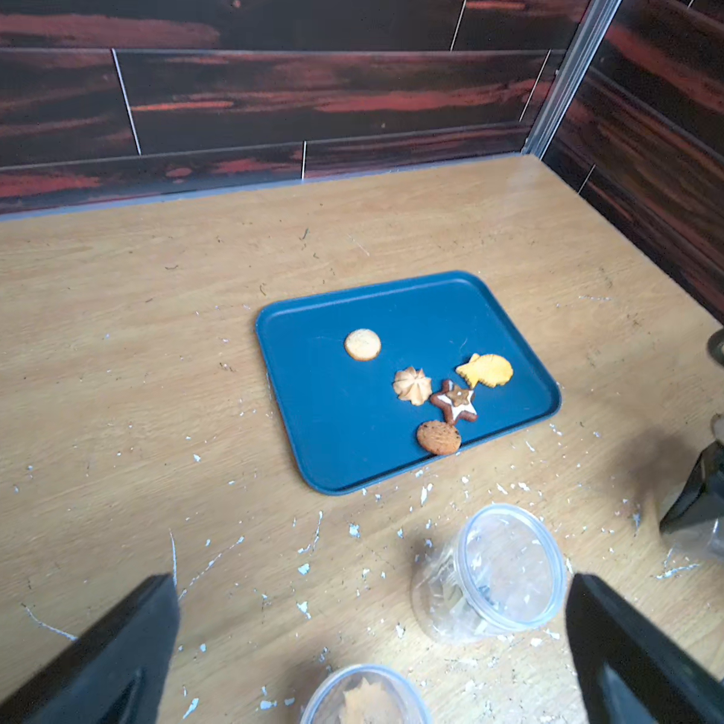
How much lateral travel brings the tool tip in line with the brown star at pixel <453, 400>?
Probably 9.2 centimetres right.

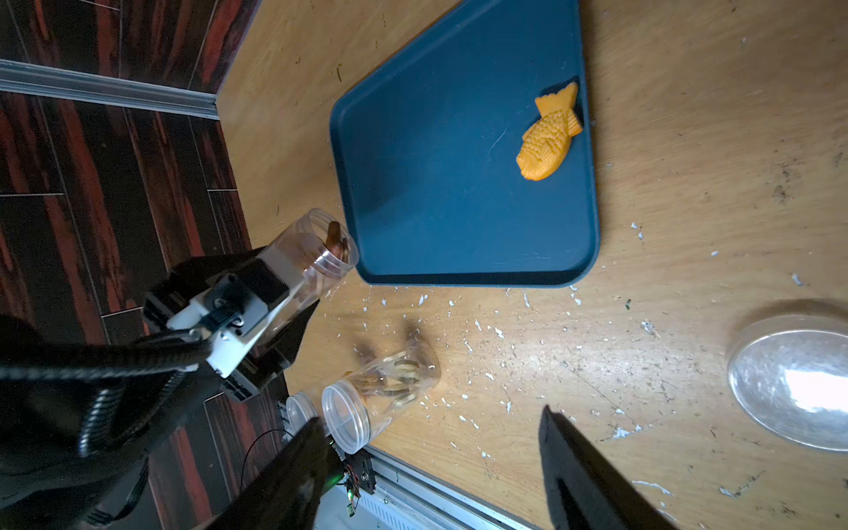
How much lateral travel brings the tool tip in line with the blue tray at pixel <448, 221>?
Probably 1.8 centimetres right.

